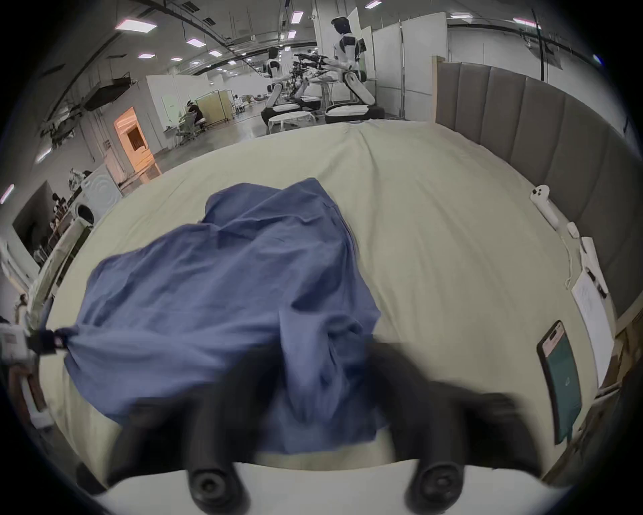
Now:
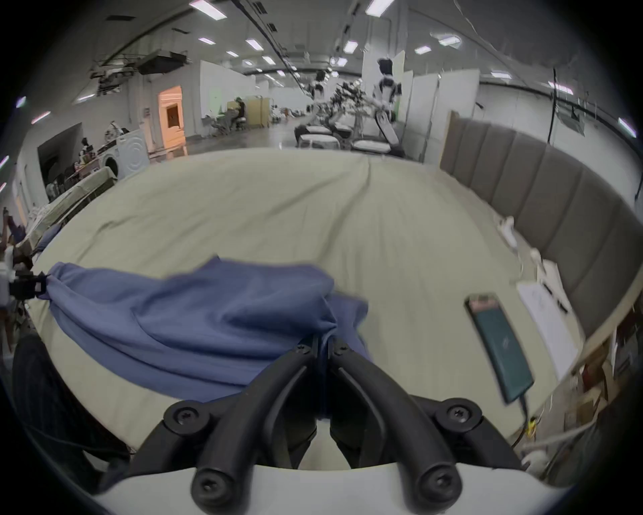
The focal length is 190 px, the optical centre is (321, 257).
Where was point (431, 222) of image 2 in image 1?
[477, 215]
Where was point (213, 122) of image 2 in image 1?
[177, 131]
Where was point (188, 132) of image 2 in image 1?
[154, 149]
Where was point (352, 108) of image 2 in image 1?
[316, 77]
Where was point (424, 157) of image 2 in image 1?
[404, 112]
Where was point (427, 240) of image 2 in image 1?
[485, 255]
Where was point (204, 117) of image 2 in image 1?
[166, 129]
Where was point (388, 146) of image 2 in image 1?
[365, 107]
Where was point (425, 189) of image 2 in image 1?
[443, 158]
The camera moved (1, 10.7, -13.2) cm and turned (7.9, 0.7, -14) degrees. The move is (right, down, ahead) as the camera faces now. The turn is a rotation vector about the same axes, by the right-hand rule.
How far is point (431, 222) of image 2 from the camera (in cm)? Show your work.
In image 1: (477, 215)
Lens distortion: too large to triangulate
Estimated depth ≈ 37.6 cm
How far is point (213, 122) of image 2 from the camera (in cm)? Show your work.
In image 1: (177, 131)
Lens distortion: too large to triangulate
Estimated depth ≈ 493.0 cm
